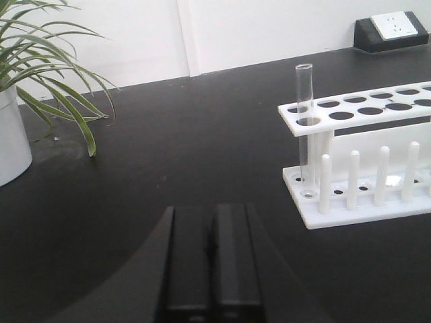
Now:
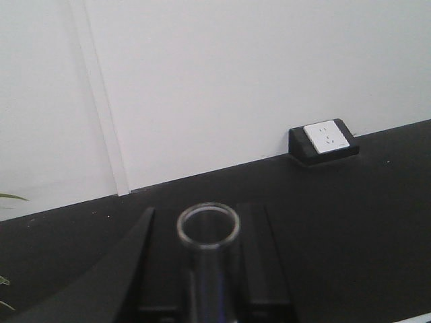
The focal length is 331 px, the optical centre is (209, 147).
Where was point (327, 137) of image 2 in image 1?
[395, 26]
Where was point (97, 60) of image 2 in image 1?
out of view
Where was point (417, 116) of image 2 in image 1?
out of view
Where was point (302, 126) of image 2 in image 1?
[369, 17]
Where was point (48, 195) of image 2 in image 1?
[133, 71]
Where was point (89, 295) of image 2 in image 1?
on the gripper
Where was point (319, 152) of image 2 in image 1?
[385, 38]
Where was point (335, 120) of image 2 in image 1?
[405, 12]
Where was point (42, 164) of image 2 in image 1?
[129, 41]
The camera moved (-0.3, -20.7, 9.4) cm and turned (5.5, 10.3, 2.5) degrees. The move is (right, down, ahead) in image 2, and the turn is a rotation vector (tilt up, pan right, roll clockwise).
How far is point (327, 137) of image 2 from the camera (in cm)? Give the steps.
Match in image 1: (395, 26)
Lens distortion: small
With the camera's turn undone = (395, 26) rotated by (-5.5, -10.3, -2.5) degrees = (315, 63)
Parallax in y = 63 − 137 = -74 px
Pixels from centre = 63 − 147 = -84 px
Depth = (focal length × move down − pixels from centre × move ahead) / parallax = (331 × (-20.7) − (-84) × 9.4) / (-74) = (-6851.7 − (-789.6)) / (-74) = -6062.1 / (-74) = 81.9 cm
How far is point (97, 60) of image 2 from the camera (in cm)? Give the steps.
Match in image 1: out of view, so can't triangulate
Estimated depth ≈ 65.5 cm
